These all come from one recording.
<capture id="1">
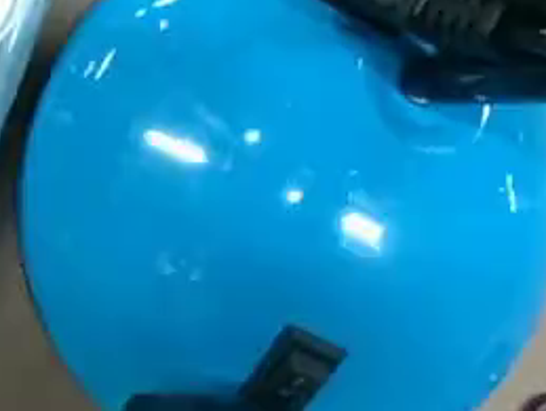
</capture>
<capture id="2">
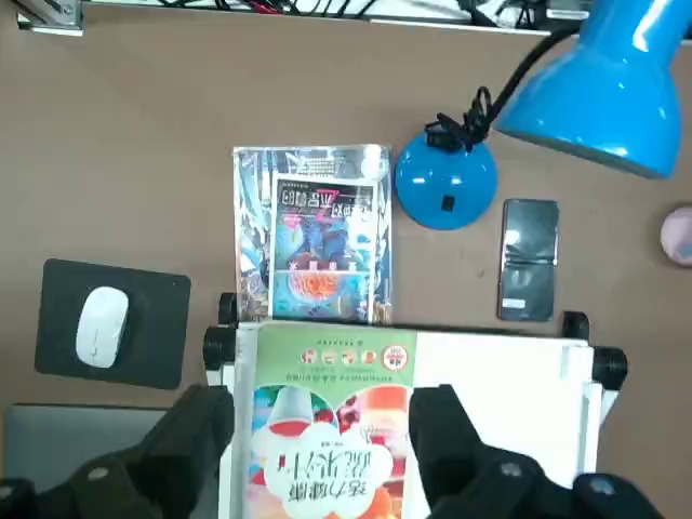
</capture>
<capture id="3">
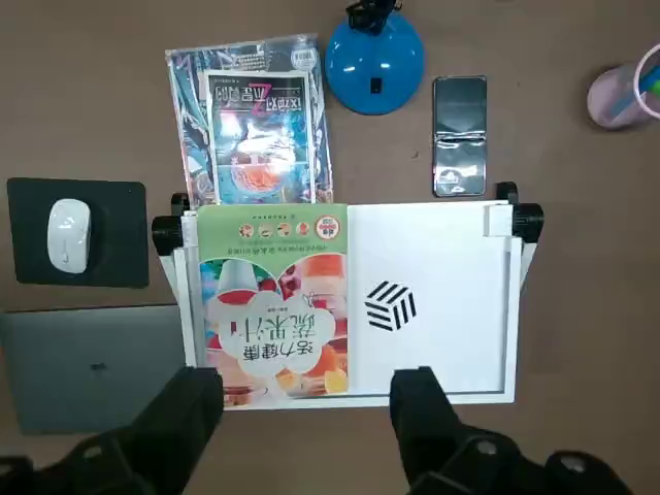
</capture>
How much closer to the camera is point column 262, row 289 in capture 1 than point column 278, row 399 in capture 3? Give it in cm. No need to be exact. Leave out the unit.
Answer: 31
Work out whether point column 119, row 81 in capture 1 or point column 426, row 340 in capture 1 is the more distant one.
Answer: point column 426, row 340 in capture 1
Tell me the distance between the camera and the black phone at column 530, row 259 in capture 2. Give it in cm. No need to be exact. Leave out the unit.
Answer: 57
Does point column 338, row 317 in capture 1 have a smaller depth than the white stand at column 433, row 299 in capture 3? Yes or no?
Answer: Yes
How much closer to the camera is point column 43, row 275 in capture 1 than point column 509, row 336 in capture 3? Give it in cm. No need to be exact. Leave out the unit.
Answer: 32
